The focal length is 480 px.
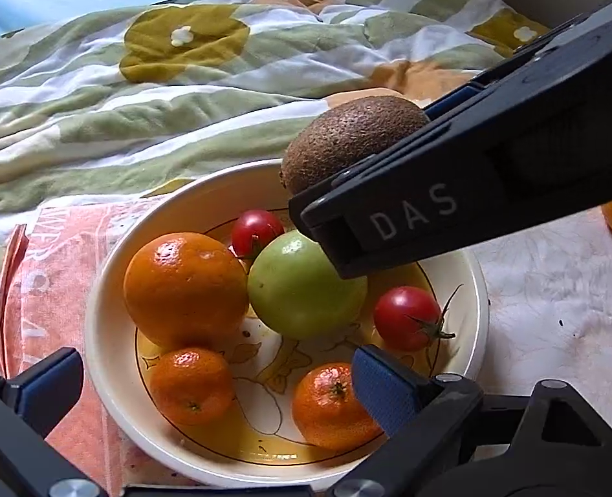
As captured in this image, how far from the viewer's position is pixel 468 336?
0.22 metres

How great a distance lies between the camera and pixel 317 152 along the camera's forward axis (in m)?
0.17

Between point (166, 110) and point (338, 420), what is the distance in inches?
25.91

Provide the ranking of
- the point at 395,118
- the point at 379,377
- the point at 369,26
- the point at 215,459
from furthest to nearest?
1. the point at 369,26
2. the point at 215,459
3. the point at 395,118
4. the point at 379,377

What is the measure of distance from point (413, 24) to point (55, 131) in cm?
67.5

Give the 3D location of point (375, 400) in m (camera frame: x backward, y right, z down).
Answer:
(-0.131, 0.021, 0.042)

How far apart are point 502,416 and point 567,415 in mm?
15

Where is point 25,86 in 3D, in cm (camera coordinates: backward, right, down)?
(-82.3, -55.9, -33.6)

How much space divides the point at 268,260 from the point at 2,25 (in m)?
1.45

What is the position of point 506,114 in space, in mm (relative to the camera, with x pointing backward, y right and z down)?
(-69, 32, -20)

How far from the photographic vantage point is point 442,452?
7.9cm

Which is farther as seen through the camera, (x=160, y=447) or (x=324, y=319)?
(x=324, y=319)

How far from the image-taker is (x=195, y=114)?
0.73m

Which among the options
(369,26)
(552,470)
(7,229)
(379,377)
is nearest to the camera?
(552,470)

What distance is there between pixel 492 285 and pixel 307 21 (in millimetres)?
728

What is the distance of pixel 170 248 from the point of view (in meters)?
0.22

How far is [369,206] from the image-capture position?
0.10 m

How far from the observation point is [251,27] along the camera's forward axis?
0.82 metres

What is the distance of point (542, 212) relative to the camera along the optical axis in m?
0.07

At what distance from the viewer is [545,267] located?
27.8 centimetres

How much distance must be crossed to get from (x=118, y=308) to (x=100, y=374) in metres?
0.05

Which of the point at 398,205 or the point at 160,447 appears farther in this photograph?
the point at 160,447
